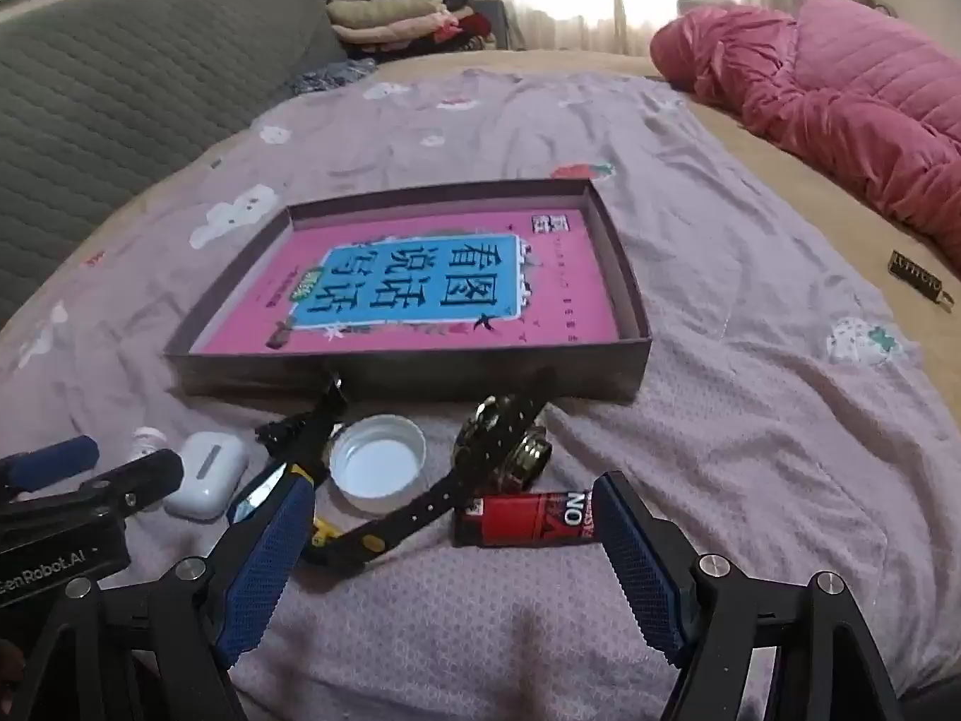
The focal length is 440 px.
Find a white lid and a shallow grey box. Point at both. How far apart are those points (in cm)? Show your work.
White lid: pixel (379, 453), depth ≈ 22.3 cm
Shallow grey box: pixel (591, 370), depth ≈ 21.3 cm
Difference in the image plane ≈ 11.7 cm
Depth difference = 22.3 − 21.3 = 1.0 cm
Total distance = √(difference in the image plane² + depth difference²) = √(11.7² + 1.0²) = 11.7 cm
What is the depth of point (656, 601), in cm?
7.1
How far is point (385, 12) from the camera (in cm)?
143.7
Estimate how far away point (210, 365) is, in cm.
24.6
